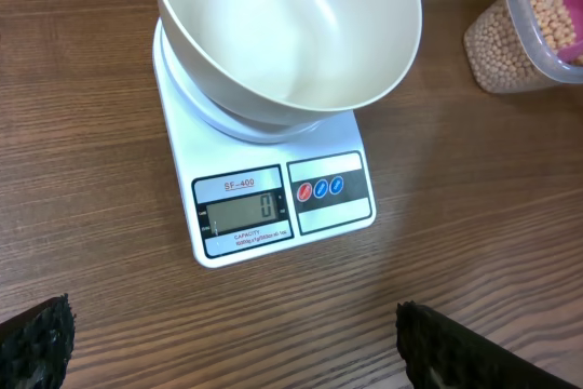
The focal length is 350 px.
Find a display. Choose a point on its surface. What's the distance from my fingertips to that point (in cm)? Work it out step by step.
Where the fingertips would meet: at (240, 319), depth ≈ 9.5 cm
Display: at (248, 211), depth ≈ 24.8 cm
Forward = object depth - fingertip depth = 24.8 - 9.5 = 15.3 cm
Right of the fingertips ≈ 0.4 cm
Down from the fingertips ≈ -2.2 cm
Straight-line distance = √(forward² + right² + down²) = √(15.3² + 0.4² + (-2.2)²) = 15.5 cm
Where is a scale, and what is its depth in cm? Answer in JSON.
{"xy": [275, 178], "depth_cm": 25.7}
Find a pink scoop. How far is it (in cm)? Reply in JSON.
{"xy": [570, 53], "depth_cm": 30.6}
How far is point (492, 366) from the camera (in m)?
0.06
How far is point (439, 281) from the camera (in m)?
0.31
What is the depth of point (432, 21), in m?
0.37
